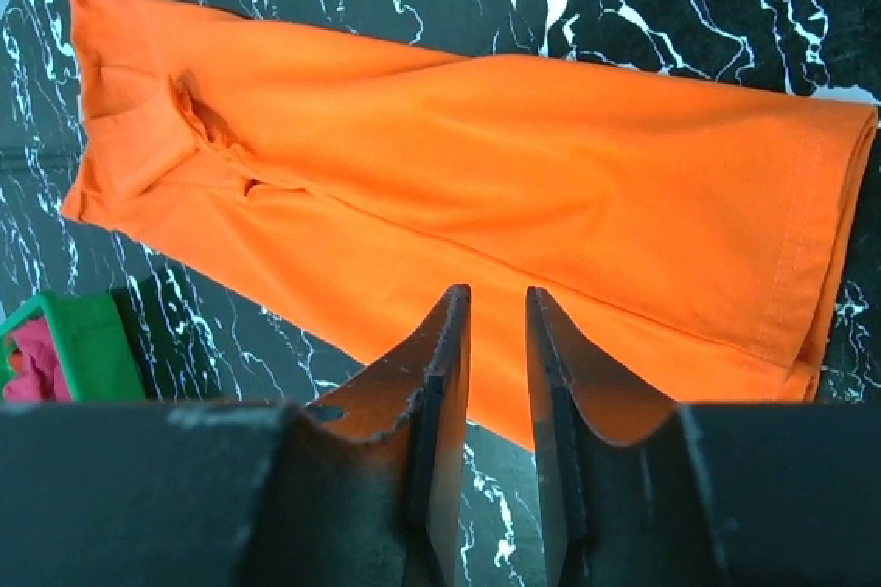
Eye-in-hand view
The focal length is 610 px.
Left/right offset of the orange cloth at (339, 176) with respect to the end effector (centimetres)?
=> 9.9 centimetres to the left
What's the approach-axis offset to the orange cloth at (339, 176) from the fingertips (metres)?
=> 0.183 metres
